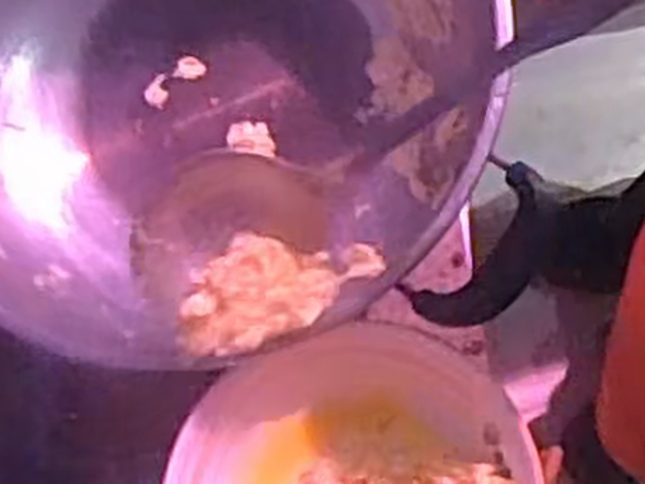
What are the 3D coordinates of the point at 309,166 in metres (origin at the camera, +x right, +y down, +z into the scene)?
(-0.007, -0.045, 0.662)

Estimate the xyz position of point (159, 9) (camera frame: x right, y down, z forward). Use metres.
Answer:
(-0.101, -0.145, 0.693)

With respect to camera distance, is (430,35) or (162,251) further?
(430,35)

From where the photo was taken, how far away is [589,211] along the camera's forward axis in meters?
1.203

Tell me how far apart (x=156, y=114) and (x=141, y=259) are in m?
0.184

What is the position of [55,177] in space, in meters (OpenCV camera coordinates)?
(-0.158, -0.039, 0.672)

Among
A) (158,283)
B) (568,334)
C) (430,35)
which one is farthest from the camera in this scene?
(568,334)

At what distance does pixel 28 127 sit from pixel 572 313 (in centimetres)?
70.6

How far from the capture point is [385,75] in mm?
656

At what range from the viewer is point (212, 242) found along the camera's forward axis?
54.3cm

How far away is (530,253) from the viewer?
47.48 inches

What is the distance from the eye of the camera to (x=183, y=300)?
20.64 inches

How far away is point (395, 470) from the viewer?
558mm

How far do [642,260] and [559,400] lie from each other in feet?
1.737

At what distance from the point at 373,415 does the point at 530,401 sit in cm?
64.6

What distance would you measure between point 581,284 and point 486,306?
0.105 meters

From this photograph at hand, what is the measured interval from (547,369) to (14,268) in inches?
27.68

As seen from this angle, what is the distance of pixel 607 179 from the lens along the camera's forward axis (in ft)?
3.991

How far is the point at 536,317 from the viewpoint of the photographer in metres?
1.202

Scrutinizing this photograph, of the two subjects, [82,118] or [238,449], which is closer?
[238,449]

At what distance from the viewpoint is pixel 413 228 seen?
63.7 cm

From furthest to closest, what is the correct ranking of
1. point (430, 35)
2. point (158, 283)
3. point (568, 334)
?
point (568, 334) > point (430, 35) > point (158, 283)

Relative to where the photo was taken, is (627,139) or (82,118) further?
(627,139)
